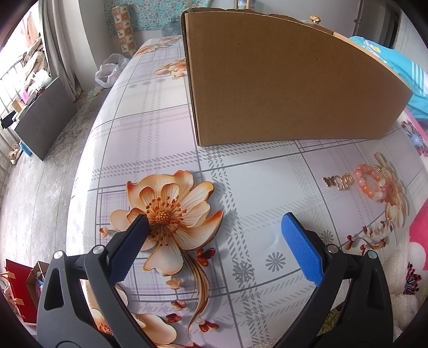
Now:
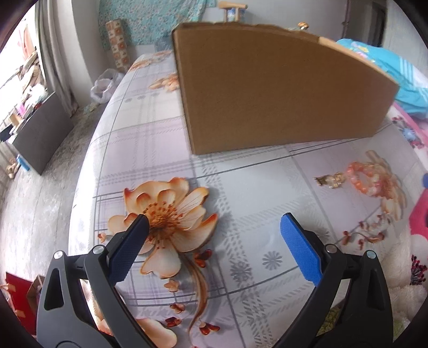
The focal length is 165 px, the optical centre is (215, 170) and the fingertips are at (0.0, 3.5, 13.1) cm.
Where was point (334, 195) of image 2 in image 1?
[341, 197]
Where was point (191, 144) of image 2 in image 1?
[197, 135]
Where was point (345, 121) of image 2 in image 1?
[356, 122]
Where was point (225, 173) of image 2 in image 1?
[232, 168]
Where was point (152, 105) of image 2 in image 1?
[158, 92]
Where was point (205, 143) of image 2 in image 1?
[212, 135]
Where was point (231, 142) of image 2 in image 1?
[240, 135]
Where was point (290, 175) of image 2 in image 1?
[298, 174]
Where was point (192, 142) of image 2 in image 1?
[198, 133]
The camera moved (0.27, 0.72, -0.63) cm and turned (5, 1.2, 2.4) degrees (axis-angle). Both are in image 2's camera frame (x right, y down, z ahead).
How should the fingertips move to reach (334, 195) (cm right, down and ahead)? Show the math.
Match in image 1: (341, 197)
Lens distortion: large, but it has little effect on this depth
Without the rotation = (341, 197) rotated by (-5, -1.2, -2.4) degrees = (339, 206)
Shift in y = 206 - 195 = 11 px
Pixels from centre = 206 - 170 = 36 px
Depth = (focal length · move down - pixels from centre · move ahead) / shift = (165 · 0.72 - 36 · (-0.63)) / 11 = (118.8 - (-22.68)) / 11 = 141.48 / 11 = 12.9 cm
Right of the camera ≈ 11.7 cm
Down from the camera ≈ 2.4 cm
Offset = (right, down, depth) - fingertips = (11.7, 2.4, 12.9) - (0.0, 3.5, 13.1) = (11.7, -1.1, -0.2) cm
Between the fingers? no
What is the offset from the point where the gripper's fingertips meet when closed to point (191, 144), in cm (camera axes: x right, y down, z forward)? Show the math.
Match in image 1: (197, 135)
Lens distortion: small
Without the rotation = (197, 135) rotated by (-5, -1.2, -2.4) degrees = (193, 151)
Shift in y = 151 - 144 = 7 px, too small to triangulate
Estimated depth ≈ 14.7 cm
Right of the camera = (x - centre x) · depth / focal length = (191 - 215) · 14.7 / 165 = -2.1 cm
Down from the camera = (y - centre y) · depth / focal length = (144 - 170) · 14.7 / 165 = -2.3 cm
Offset = (right, down, depth) - fingertips = (-2.1, -2.3, 14.7) - (0.0, 3.5, 13.1) = (-2.1, -5.8, 1.6) cm
Between the fingers? no
